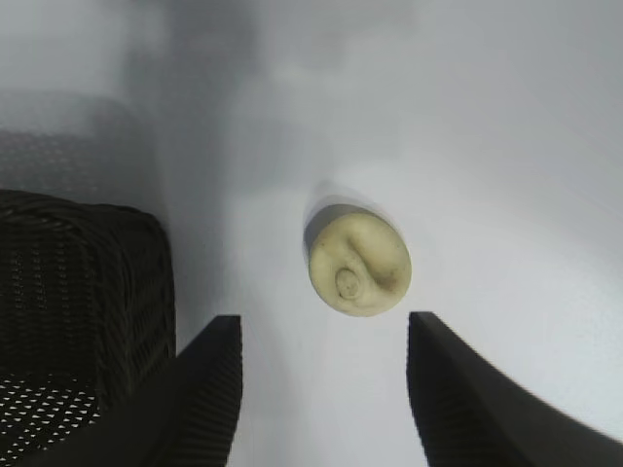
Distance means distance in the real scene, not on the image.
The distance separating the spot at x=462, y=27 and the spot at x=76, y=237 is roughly 231 mm.
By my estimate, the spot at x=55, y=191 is 347 mm from the camera.
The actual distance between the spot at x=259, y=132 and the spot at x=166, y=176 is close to 70 mm.
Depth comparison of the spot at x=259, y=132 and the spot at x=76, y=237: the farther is the spot at x=259, y=132.
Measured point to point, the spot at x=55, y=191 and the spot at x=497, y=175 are 289 mm apart.
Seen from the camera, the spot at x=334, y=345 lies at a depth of 317 mm.
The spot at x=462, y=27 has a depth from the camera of 282 mm.
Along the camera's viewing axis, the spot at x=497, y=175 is 286 mm out.
